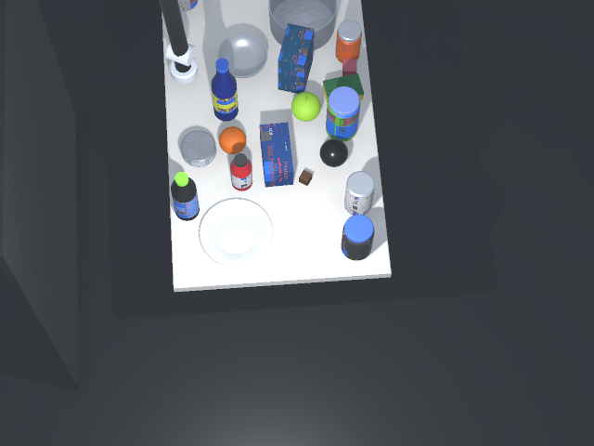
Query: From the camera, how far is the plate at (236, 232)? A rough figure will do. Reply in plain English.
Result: From the viewpoint of this photo, the plate at (236, 232) is 3.0m away.
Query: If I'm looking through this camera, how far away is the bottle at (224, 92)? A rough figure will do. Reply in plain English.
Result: The depth of the bottle at (224, 92) is 3.0m.
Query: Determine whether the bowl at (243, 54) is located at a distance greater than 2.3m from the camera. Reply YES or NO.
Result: YES
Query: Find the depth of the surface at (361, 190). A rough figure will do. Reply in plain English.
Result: The camera's distance to the surface at (361, 190) comes out to 2.9m.
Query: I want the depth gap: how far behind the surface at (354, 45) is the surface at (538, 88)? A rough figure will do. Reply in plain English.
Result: Relative to the surface at (354, 45), the surface at (538, 88) is further back by 1.0m.
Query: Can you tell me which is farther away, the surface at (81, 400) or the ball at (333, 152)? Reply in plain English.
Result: Comparing how far the surface at (81, 400) and the ball at (333, 152) are from the camera, the farther is the surface at (81, 400).
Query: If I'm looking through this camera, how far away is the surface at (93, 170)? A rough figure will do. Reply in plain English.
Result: The range from the camera to the surface at (93, 170) is 3.9m.
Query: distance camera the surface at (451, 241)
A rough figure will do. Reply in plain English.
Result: From where the picture was taken, the surface at (451, 241) is about 3.8m away.
